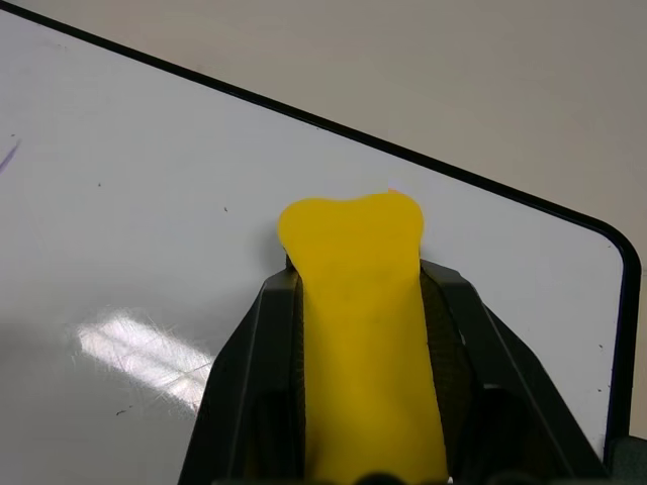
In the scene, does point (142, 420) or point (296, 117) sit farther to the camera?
point (296, 117)

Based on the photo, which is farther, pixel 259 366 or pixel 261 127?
pixel 261 127

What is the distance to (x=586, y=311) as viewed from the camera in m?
0.11

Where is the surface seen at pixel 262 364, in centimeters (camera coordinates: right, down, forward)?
(-0.9, 1.9, 6.3)

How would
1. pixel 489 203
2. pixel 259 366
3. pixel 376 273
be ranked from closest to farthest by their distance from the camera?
pixel 259 366 < pixel 376 273 < pixel 489 203

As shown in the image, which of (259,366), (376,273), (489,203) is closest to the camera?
(259,366)

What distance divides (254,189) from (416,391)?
2.99 inches

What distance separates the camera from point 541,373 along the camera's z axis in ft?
0.21

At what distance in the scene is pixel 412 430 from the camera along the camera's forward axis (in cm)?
7.7

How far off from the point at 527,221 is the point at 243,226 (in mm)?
86

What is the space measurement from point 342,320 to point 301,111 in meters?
0.09

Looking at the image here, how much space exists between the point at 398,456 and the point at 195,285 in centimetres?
7.0

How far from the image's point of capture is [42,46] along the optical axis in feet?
0.47

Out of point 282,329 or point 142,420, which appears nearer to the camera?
point 282,329

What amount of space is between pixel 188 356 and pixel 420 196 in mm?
82

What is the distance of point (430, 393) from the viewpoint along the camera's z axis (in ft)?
0.26

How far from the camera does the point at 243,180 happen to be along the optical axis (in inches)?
4.95

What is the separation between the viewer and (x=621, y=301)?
0.373 ft

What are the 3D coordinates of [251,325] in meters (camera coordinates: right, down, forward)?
(-0.012, 0.015, 0.072)

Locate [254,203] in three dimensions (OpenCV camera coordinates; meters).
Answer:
(-0.020, -0.012, 0.123)

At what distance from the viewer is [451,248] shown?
118 millimetres

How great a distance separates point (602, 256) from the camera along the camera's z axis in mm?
117

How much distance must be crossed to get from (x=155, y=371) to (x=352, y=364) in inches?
2.19
